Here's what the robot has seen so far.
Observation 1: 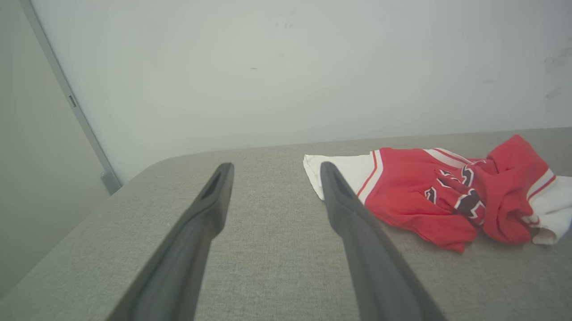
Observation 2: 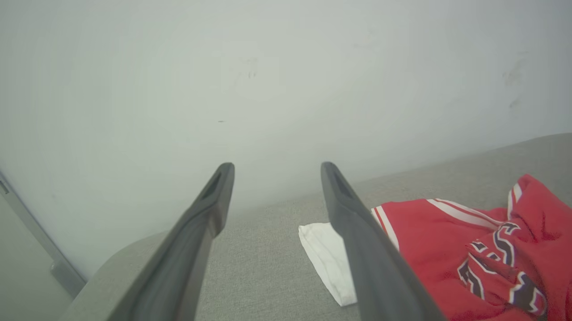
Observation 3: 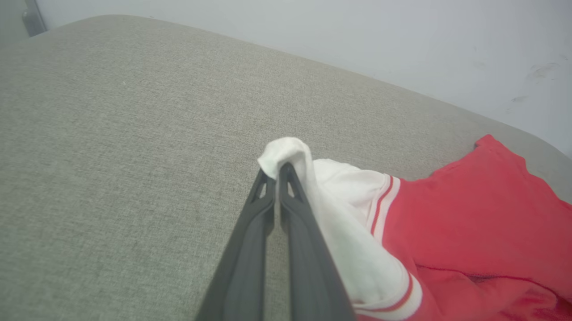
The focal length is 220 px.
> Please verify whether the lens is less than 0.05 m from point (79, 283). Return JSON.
{"estimate": false}
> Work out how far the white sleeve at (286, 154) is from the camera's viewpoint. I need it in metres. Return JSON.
{"estimate_m": 0.093}
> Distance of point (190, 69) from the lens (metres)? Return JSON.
{"estimate_m": 0.278}
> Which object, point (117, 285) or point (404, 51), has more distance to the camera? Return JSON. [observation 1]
{"estimate": "point (404, 51)"}
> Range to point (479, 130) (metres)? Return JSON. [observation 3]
{"estimate_m": 0.383}
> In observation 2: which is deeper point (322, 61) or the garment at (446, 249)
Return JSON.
{"estimate": "point (322, 61)"}
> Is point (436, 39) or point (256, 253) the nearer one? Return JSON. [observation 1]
{"estimate": "point (256, 253)"}
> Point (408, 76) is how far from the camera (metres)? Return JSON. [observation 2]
{"estimate_m": 0.559}
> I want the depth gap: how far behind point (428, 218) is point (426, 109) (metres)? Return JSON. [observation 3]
{"estimate_m": 0.192}
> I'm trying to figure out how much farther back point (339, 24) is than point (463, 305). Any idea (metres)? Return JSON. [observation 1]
{"estimate_m": 0.377}
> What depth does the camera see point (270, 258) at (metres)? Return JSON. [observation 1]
{"estimate_m": 0.238}
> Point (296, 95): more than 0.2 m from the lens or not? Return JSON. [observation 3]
{"estimate": true}
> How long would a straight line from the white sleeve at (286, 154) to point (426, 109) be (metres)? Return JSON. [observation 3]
{"estimate_m": 0.399}
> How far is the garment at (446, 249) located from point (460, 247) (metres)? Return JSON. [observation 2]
{"estimate_m": 0.014}
